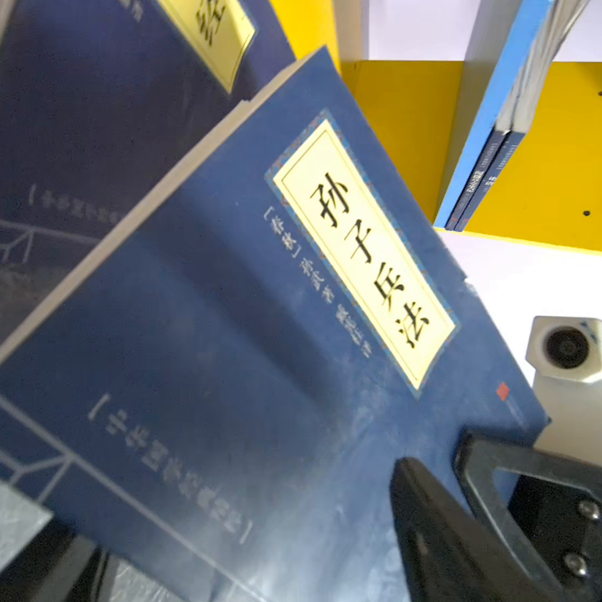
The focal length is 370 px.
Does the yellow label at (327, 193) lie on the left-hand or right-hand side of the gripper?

right

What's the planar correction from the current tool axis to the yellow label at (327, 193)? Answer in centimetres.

right by 2.4; up by 5.8

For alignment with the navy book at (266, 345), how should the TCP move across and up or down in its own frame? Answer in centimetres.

right by 0.4; up by 2.9

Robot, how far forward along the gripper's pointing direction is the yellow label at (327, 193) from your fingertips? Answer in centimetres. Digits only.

4.7

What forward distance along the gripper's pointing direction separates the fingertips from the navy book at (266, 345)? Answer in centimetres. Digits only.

1.6

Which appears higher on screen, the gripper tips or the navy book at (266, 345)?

the navy book at (266, 345)

